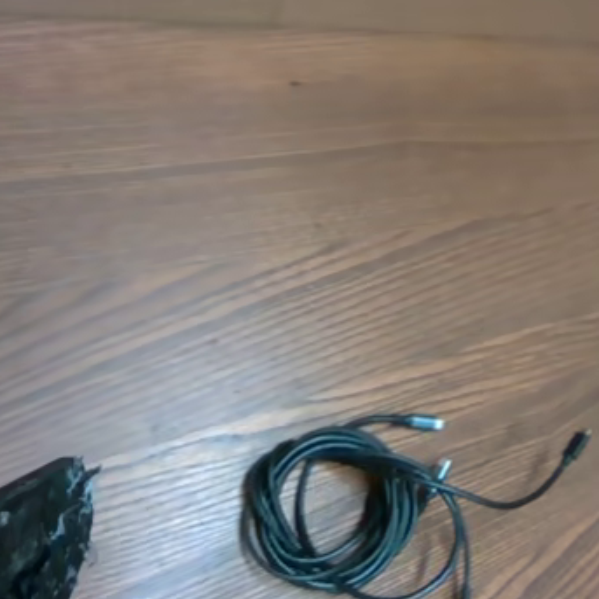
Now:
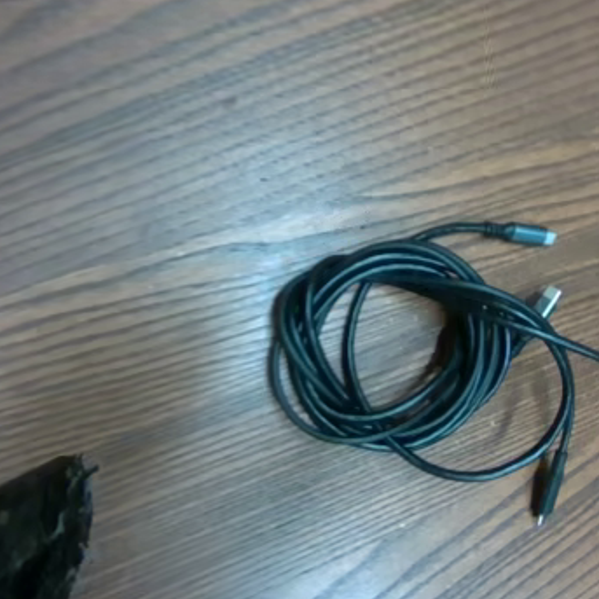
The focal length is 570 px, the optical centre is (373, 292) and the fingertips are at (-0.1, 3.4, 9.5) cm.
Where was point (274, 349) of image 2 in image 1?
[245, 512]
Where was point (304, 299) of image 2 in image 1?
[268, 472]
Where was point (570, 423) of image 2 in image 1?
[469, 557]
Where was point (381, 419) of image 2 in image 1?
[325, 561]
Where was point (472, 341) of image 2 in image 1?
[388, 499]
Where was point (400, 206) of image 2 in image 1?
[332, 406]
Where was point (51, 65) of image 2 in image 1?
[100, 321]
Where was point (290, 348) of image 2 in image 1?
[258, 509]
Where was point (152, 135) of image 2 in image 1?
[162, 364]
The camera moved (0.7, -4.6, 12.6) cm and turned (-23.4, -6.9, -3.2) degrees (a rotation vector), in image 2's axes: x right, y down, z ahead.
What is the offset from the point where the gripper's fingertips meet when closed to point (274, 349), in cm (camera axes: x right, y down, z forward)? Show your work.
In image 1: (245, 512)
Lens distortion: small
Corrected for the turn = (245, 512) rotated by (23.4, 6.9, 3.2) degrees = (317, 262)
Parallax in y = 262 - 349 = -87 px
Pixels from centre = 262 - 292 = -30 px
Depth = (focal length · move down - pixels from centre · move ahead) / parallax = (570 · (-4.6) - (-30) · 12.6) / (-87) = (-2622 - (-378)) / (-87) = -2244 / (-87) = 25.8 cm
Right of the camera = (x - centre x) · depth / focal length = (274 - 373) · 25.8 / 570 = -4.5 cm
Down from the camera = (y - centre y) · depth / focal length = (349 - 292) · 25.8 / 570 = 2.6 cm
From the fingertips = (right, down, depth) - fingertips = (-4.5, 2.6, 25.8) - (-0.1, 3.4, 9.5) = (-4.4, -0.8, 16.3) cm
Would closing now pinch that exact spot? no
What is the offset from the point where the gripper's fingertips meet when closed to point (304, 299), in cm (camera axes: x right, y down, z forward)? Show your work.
In image 1: (268, 472)
Lens distortion: small
Corrected for the turn = (268, 472) rotated by (23.4, 6.9, 3.2) degrees = (338, 228)
Parallax in y = 228 - 299 = -71 px
Pixels from centre = 228 - 292 = -64 px
Depth = (focal length · move down - pixels from centre · move ahead) / parallax = (570 · (-4.6) - (-64) · 12.6) / (-71) = (-2622 - (-806.4)) / (-71) = -1815.6 / (-71) = 25.6 cm
Right of the camera = (x - centre x) · depth / focal length = (304 - 373) · 25.6 / 570 = -3.1 cm
Down from the camera = (y - centre y) · depth / focal length = (299 - 292) · 25.6 / 570 = 0.3 cm
From the fingertips = (right, down, depth) - fingertips = (-3.1, 0.3, 25.6) - (-0.1, 3.4, 9.5) = (-3.0, -3.1, 16.1) cm
Would closing now pinch that exact spot? no
